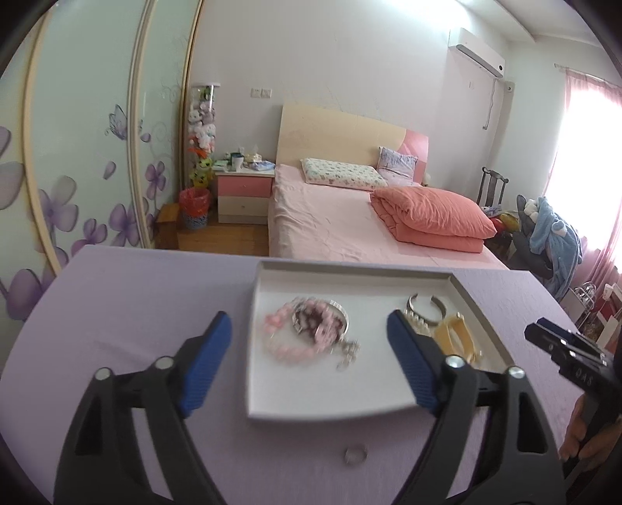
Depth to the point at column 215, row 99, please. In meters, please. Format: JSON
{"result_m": 1.617}
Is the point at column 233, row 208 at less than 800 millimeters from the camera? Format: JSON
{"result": false}
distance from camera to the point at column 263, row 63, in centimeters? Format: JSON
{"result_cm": 151.7}
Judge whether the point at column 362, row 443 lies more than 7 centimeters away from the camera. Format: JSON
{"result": true}
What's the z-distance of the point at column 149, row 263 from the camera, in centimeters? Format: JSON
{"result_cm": 31.2}
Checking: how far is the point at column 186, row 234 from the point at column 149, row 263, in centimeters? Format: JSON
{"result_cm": 155.0}
